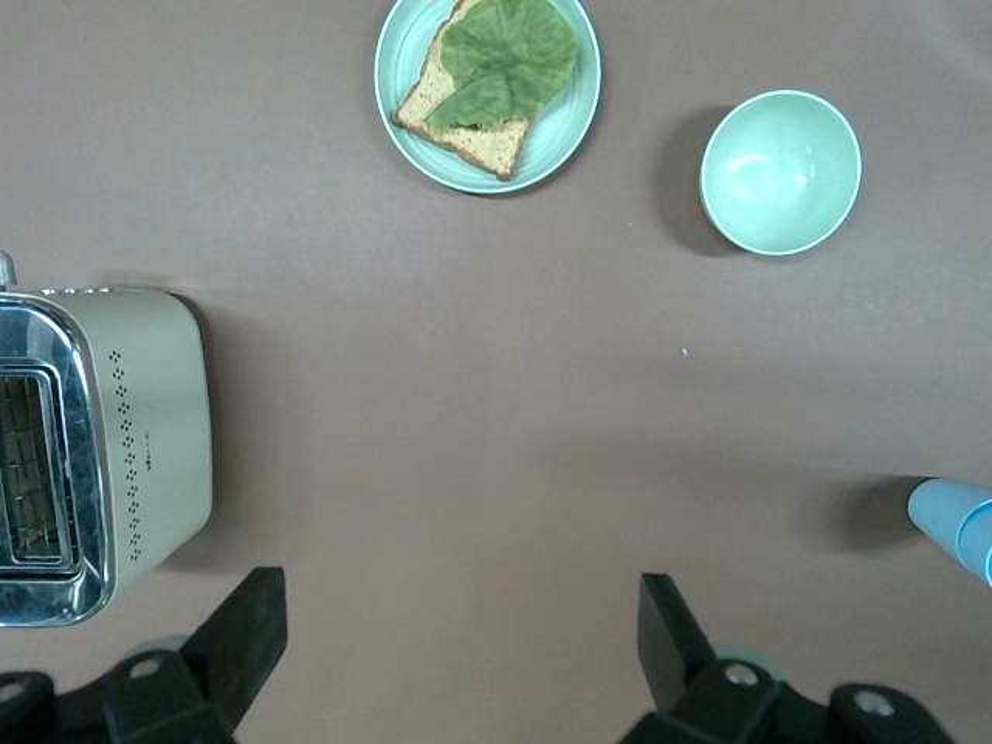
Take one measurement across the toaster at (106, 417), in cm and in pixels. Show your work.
Physical span ≈ 25.3 cm
Edge pixels: (106, 287), (106, 605)
Span in pixels = 605 − 287 = 318 px
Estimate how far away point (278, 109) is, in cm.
55.1
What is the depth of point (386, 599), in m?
0.631
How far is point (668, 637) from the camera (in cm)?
12.2
